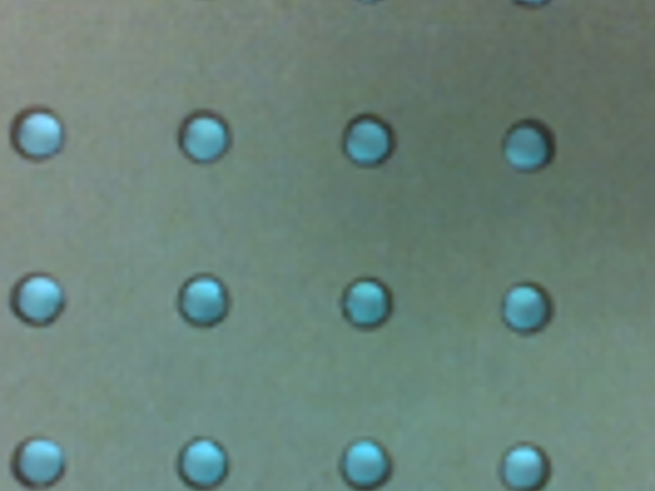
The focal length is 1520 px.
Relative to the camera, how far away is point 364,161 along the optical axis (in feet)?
0.788

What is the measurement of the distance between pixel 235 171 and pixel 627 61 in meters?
0.063

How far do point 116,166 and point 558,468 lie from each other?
83 millimetres

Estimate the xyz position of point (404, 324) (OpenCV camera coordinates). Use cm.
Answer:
(1.2, 1.2, 23.6)

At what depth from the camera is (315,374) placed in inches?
9.28

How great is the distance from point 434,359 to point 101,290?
0.052 m

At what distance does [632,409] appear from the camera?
0.236m

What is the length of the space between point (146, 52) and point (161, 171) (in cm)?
1.8

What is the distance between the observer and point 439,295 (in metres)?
0.237

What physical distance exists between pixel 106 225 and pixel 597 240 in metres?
0.076

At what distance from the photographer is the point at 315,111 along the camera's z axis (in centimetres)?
23.8

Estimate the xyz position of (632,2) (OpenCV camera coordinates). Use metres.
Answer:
(0.047, -0.038, 0.240)

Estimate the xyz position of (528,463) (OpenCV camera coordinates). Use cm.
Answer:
(3.2, 3.4, 23.8)

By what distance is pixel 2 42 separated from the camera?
0.780ft

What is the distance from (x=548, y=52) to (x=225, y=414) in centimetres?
7.5

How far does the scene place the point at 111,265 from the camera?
23.6 cm

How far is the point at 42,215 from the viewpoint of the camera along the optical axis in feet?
0.776

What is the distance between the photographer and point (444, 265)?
0.777 ft
